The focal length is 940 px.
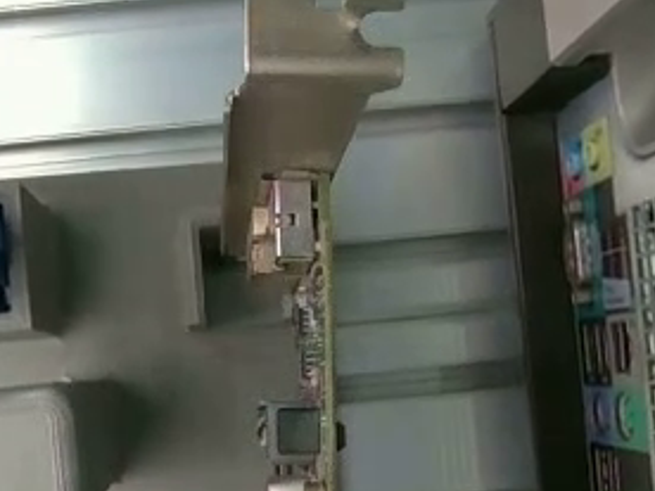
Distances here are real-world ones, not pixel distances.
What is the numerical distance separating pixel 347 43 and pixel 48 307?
151 millimetres

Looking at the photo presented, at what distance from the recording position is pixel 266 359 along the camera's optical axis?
0.910 ft

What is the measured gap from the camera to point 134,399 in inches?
10.67

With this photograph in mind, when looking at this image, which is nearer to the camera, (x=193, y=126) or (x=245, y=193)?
(x=245, y=193)

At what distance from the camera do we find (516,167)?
0.28m

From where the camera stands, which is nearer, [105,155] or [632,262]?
[632,262]

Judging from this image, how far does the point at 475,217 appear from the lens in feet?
0.96

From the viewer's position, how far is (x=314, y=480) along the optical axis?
0.15m

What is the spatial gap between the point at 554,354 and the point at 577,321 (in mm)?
11

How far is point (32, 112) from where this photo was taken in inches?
11.20

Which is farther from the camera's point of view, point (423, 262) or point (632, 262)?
point (423, 262)

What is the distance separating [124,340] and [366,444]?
8.0 cm

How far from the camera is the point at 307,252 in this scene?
0.15m

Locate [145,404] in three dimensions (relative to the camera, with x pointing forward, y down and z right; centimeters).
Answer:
(27.1, 4.7, -5.4)

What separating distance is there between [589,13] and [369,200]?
9.2 cm

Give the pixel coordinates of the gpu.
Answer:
(302, 394)

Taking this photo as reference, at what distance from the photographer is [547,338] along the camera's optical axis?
27.5 centimetres

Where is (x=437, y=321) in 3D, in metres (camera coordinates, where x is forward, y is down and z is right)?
(0.289, 0.024, 0.033)
